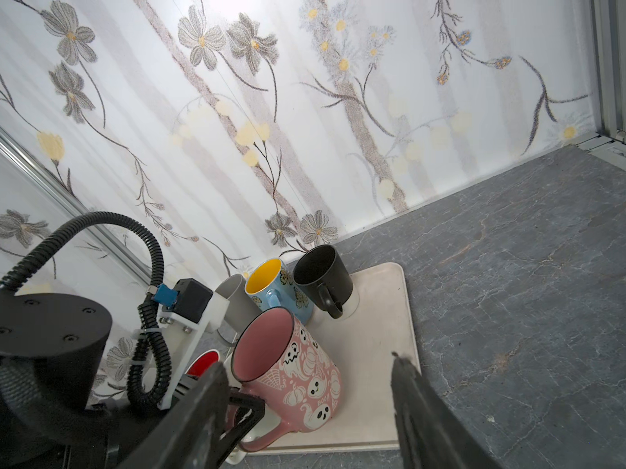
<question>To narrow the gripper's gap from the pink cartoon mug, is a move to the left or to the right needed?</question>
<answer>Left.</answer>
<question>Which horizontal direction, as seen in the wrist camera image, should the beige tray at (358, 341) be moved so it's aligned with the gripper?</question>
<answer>Left.</answer>
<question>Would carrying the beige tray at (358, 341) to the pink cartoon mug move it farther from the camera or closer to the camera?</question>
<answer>Closer.</answer>
